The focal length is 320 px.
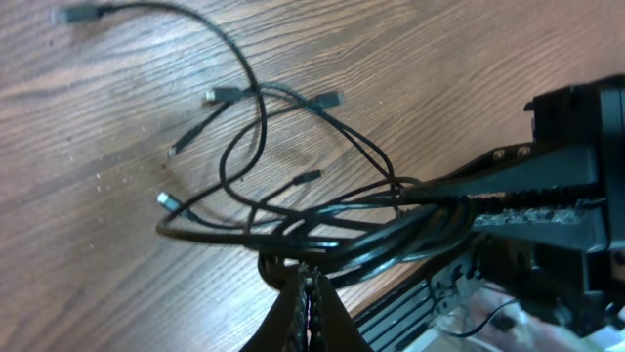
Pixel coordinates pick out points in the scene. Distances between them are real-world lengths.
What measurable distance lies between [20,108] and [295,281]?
279mm

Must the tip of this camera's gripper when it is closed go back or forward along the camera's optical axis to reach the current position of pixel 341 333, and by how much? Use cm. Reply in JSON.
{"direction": "back", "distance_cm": 3.5}

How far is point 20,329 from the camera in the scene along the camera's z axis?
263mm

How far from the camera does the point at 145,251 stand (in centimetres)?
29.0

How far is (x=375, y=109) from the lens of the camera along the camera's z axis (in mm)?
358

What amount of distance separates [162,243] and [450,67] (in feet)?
1.24

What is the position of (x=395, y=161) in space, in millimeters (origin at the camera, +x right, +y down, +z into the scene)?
(98, -17, 381)

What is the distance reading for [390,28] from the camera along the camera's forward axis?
1.144ft

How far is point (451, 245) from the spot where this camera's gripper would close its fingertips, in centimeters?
7.2

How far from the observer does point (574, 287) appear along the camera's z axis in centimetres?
29.6

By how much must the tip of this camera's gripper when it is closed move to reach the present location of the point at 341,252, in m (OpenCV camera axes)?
(0.012, -0.004, 0.029)

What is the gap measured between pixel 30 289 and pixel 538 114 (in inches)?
15.41

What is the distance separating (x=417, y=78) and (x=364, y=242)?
11.89 inches

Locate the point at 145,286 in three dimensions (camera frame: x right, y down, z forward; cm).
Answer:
(-15.8, 10.4, 29.5)

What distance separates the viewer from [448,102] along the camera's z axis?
39.7cm

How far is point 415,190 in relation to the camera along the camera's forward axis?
6.12 inches

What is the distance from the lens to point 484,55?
0.41 metres

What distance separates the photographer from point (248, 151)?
0.31m

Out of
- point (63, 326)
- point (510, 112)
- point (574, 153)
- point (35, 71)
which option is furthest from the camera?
point (510, 112)

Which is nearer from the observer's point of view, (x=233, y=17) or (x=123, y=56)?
(x=123, y=56)

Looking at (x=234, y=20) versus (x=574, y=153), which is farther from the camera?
(x=234, y=20)

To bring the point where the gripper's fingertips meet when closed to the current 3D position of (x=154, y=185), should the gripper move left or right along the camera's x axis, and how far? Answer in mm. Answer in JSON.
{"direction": "left", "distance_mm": 141}

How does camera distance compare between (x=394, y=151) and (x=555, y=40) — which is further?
(x=555, y=40)

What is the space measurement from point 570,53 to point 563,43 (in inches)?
0.90

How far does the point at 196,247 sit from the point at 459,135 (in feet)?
1.13

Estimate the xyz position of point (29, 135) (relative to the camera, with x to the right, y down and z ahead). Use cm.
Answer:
(-22.0, -3.2, 24.4)

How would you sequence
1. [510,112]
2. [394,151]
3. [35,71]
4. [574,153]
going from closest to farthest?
[574,153], [35,71], [394,151], [510,112]
